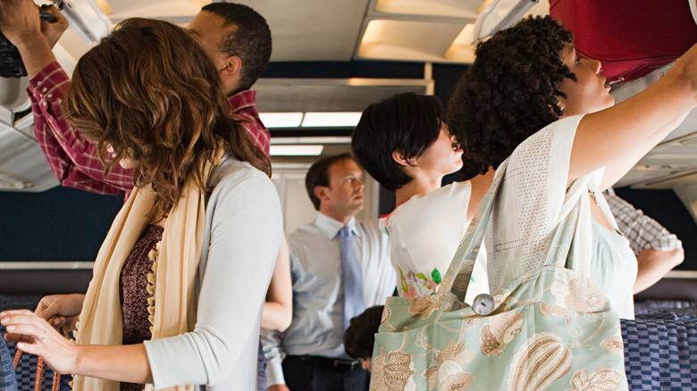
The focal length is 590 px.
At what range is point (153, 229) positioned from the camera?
1.30 meters

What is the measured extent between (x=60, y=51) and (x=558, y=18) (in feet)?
8.52

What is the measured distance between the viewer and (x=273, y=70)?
4.35 m

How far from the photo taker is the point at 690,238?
16.9 ft

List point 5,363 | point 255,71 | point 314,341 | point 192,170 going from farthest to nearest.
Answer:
1. point 314,341
2. point 255,71
3. point 192,170
4. point 5,363

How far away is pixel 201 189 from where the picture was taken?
3.90 ft

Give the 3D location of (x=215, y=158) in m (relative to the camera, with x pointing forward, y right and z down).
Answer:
(1.21, -0.27, -0.08)

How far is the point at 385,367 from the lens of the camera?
1.02 meters

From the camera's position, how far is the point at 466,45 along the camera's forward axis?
13.4 ft

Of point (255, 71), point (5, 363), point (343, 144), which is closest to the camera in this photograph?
point (5, 363)

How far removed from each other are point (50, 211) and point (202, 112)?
11.5ft

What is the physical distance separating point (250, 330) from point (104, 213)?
350 cm

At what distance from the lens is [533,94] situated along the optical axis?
112cm

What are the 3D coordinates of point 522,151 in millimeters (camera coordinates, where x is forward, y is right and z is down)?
(986, 288, -73)

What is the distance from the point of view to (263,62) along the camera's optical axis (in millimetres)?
1892

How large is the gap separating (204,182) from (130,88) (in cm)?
23

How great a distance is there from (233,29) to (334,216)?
1698 mm

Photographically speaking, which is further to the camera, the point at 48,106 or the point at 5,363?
the point at 48,106

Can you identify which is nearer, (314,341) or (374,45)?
(314,341)

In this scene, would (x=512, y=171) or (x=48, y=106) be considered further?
(x=48, y=106)

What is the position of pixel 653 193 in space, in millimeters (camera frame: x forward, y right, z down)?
(5246, 2693, -20)

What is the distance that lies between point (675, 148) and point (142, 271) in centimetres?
315

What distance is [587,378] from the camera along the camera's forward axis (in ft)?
2.76
